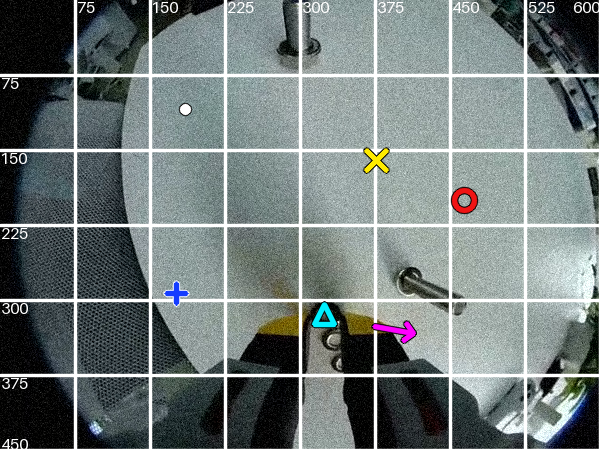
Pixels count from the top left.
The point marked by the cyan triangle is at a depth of 12 cm.
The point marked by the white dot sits 13 cm from the camera.
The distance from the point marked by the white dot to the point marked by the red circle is 25 cm.
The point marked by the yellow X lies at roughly 12 cm from the camera.
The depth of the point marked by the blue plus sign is 12 cm.
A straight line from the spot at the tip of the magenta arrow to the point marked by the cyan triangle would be 7 cm long.
